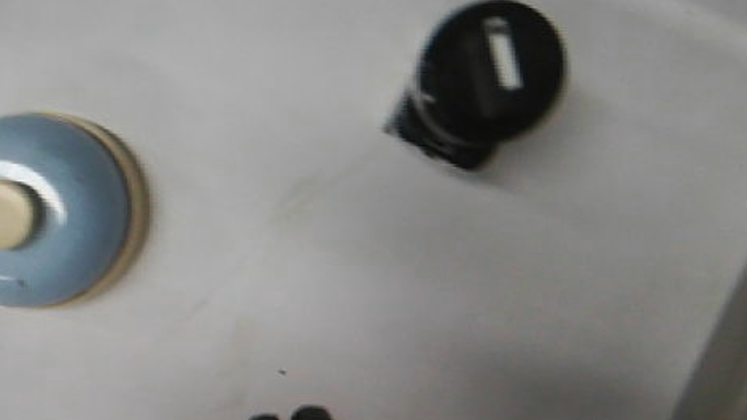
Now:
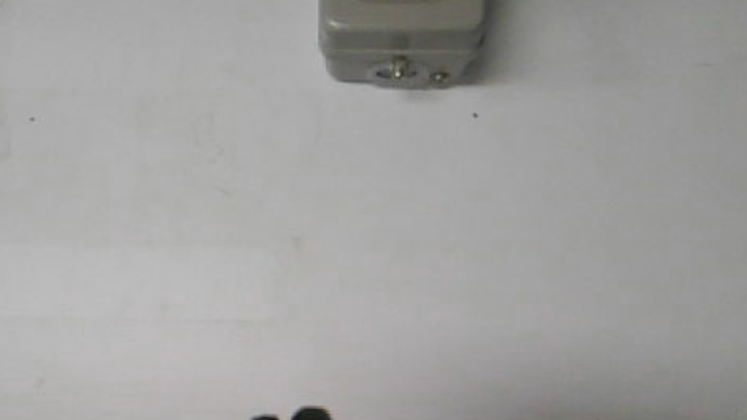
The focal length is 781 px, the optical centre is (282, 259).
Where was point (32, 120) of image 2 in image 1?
[281, 368]
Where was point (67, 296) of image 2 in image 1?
out of view
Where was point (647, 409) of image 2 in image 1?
out of view
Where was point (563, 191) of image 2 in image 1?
out of view
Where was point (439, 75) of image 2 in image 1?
out of view
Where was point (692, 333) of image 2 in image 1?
out of view
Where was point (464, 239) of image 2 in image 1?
out of view
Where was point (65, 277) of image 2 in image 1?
out of view
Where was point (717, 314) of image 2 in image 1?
out of view
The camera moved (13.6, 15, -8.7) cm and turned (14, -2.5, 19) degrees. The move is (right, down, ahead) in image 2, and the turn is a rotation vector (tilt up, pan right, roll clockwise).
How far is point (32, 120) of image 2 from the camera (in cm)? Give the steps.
Same point in image 1: (281, 368)
Lens distortion: small
With the camera's turn undone = (281, 368) rotated by (-14, 2.5, -19) degrees = (387, 558)
Disparity in y = 558 - 120 = 438 px
Pixels from centre = 558 - 259 = 299 px
Depth = (focal length × move down - pixels from centre × move ahead) / disparity = (781 × 15 - 299 × (-8.7)) / 438 = (11715 - (-2601.3)) / 438 = 14316.3 / 438 = 32.7 cm
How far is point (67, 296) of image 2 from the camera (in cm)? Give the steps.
Same point in image 1: out of view, so can't triangulate
Estimated depth ≈ 31.5 cm
